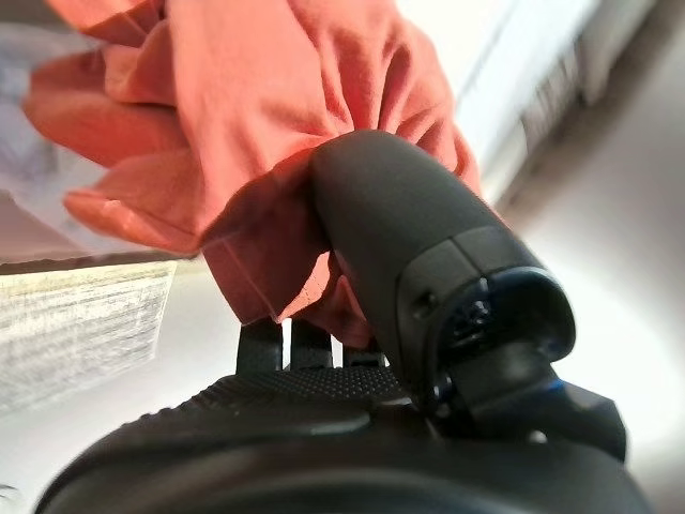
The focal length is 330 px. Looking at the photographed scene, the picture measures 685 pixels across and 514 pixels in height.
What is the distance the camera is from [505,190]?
1676mm

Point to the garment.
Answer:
[269, 139]

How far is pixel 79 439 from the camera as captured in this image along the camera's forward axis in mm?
1301
